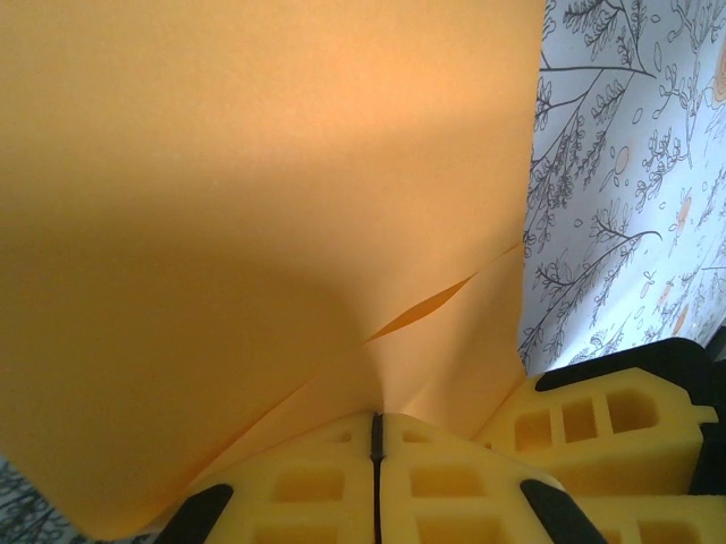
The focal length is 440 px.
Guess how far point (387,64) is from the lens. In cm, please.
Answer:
About 6.6 cm
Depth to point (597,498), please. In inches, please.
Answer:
About 3.6 in
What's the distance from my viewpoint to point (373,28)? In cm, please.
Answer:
About 6.2 cm
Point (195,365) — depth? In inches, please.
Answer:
About 2.4 in
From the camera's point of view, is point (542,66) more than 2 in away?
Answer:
Yes
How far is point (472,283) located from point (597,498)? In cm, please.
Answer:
About 5.1 cm
